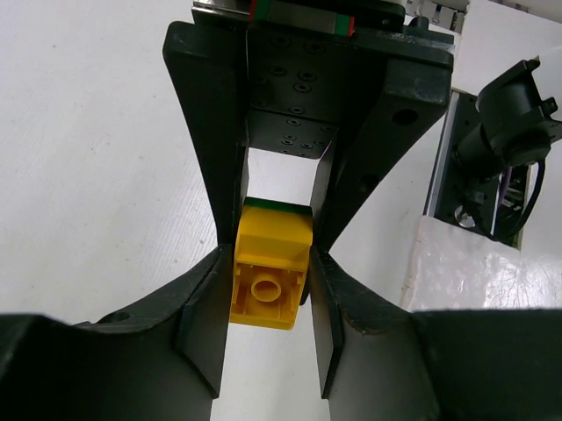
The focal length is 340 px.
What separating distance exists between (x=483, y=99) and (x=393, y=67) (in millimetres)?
332

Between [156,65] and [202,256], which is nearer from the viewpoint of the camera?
[202,256]

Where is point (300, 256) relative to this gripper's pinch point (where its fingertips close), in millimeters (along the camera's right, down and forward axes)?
(13, 1, -3)

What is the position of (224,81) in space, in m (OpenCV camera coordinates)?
(-0.017, -0.039, 0.100)

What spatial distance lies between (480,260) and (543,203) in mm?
128

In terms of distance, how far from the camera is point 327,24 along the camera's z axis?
0.314ft

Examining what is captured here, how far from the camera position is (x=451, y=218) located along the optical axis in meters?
0.428

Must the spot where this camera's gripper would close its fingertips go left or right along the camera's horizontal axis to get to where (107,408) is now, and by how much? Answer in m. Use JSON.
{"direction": "left", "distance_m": 0.020}

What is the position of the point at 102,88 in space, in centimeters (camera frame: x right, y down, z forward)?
(-23.4, -16.4, 43.9)

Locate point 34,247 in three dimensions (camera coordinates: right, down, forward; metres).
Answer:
(-0.273, 0.035, 0.372)

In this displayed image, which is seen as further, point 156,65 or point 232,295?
point 156,65

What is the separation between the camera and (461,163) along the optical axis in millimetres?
440

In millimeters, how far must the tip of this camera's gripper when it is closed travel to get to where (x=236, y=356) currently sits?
253

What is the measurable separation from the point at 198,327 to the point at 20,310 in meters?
0.372

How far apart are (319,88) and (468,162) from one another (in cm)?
38.0

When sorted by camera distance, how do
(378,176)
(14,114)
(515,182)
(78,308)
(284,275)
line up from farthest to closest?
1. (515,182)
2. (14,114)
3. (78,308)
4. (284,275)
5. (378,176)

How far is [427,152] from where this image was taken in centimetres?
46.0

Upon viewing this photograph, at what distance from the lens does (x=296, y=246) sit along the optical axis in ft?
0.477

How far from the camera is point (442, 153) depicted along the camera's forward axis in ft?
1.501

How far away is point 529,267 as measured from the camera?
42.2 cm

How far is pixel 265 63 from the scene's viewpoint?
0.364ft

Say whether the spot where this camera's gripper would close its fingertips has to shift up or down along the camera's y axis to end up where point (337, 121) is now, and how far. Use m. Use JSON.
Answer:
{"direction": "up", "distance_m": 0.055}

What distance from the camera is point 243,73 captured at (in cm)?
11.0

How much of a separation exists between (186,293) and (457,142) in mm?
464

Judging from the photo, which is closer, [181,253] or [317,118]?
[317,118]

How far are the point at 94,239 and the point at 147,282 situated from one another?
7.8 cm

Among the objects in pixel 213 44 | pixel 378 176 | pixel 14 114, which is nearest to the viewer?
pixel 213 44
